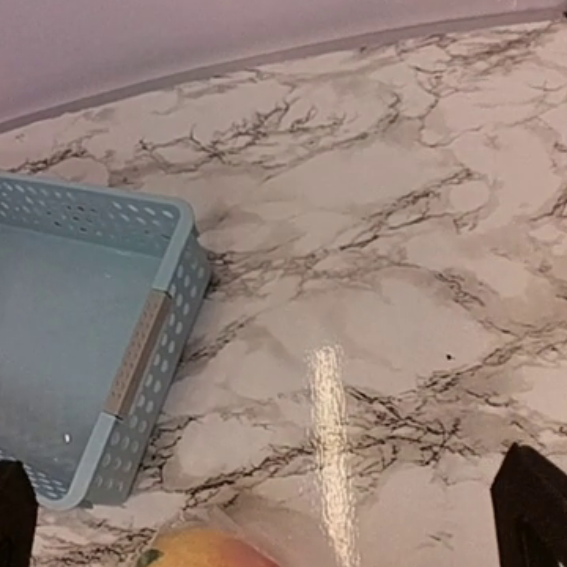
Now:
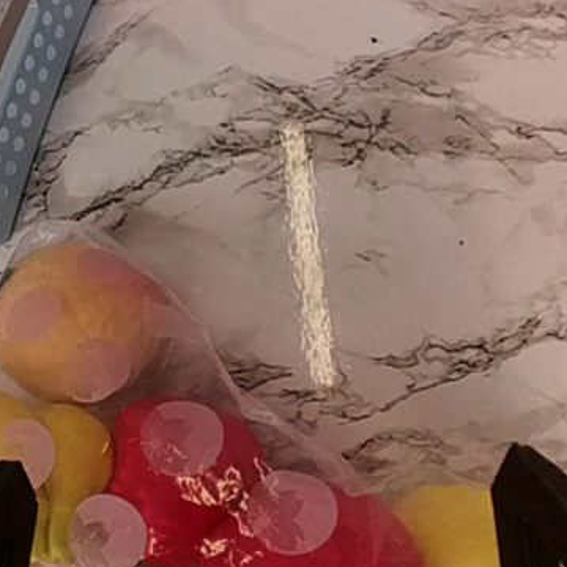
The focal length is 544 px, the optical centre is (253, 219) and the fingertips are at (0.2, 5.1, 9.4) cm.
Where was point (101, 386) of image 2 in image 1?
out of view
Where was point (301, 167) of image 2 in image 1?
[388, 466]
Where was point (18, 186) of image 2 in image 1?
[137, 459]
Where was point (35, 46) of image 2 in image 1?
[162, 345]
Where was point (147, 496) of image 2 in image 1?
out of view
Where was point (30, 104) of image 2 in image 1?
[153, 393]
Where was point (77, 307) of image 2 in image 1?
out of view
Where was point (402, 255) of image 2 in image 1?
[466, 535]
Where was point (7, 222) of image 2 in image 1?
[126, 488]
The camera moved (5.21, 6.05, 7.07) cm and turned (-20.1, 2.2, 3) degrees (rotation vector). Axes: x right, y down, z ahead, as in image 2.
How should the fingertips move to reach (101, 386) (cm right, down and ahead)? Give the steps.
In image 1: out of view, so can't triangulate
Estimated depth ≈ 19.1 cm
Right of the camera ≈ -5.7 cm
Down from the camera ≈ 6.2 cm
Offset = (right, down, depth) - fingertips = (-5.7, 6.2, 19.1) - (0.2, 5.1, 9.4) = (-5.9, 1.1, 9.7) cm
Between the fingers? no
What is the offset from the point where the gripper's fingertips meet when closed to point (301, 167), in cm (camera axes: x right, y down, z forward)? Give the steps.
In image 1: (388, 466)
Lens distortion: too large to triangulate
Estimated depth ≈ 27.5 cm
Right of the camera = (x - centre x) · depth / focal length = (301 - 253) · 27.5 / 544 = 2.4 cm
Down from the camera = (y - centre y) · depth / focal length = (167 - 219) · 27.5 / 544 = -2.6 cm
Offset = (right, down, depth) - fingertips = (2.4, -2.6, 27.5) - (0.2, 5.1, 9.4) = (2.2, -7.7, 18.1) cm
Between the fingers? no
